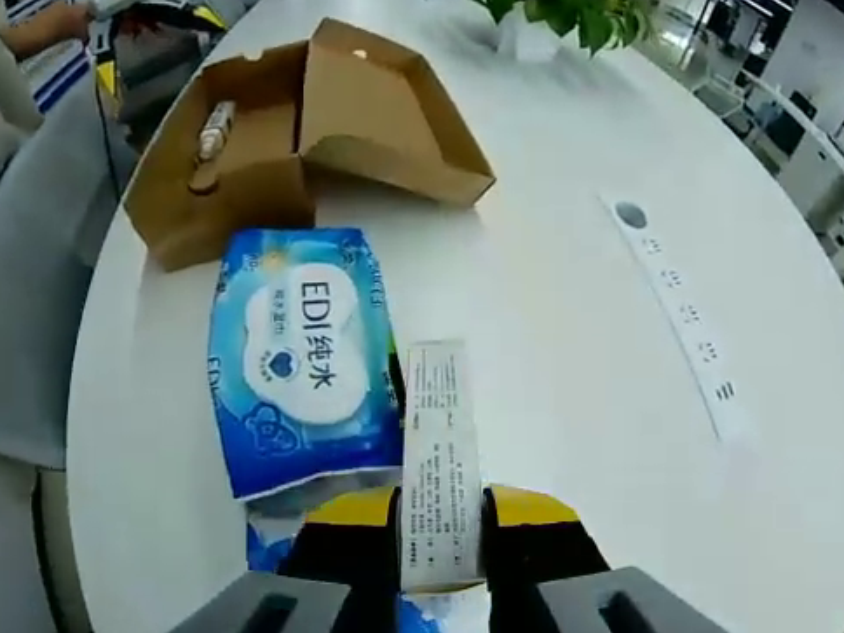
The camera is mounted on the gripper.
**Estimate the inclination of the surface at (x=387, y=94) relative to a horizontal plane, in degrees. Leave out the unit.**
31

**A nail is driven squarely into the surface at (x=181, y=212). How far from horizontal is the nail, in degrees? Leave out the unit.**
1

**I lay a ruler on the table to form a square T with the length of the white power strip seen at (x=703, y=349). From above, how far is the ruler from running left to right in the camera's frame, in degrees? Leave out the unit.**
16

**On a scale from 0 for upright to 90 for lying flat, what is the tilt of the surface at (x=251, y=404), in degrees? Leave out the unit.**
81

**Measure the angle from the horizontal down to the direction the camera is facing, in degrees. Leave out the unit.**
61

